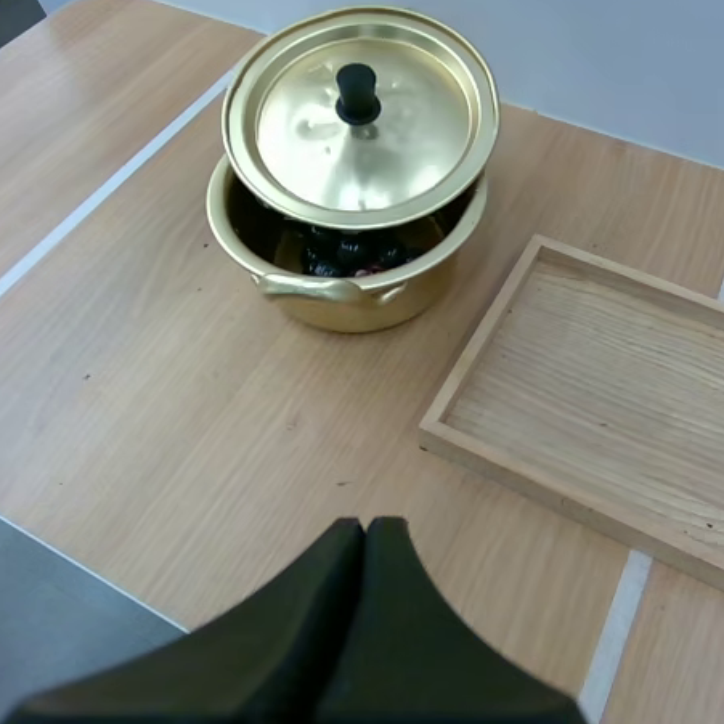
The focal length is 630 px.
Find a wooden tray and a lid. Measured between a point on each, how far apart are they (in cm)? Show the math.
Wooden tray: at (692, 410), depth ≈ 35.8 cm
Lid: at (358, 116), depth ≈ 36.2 cm
Offset in the image plane ≈ 25.7 cm
Depth offset = 36.2 − 35.8 = 0.4 cm
Total distance = √(offset in the image plane² + depth offset²) = √(25.7² + 0.4²) = 25.7 cm
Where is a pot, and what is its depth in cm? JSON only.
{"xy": [347, 292], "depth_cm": 32.3}
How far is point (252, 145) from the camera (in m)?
0.365
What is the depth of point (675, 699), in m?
0.288
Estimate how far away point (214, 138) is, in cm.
50.2
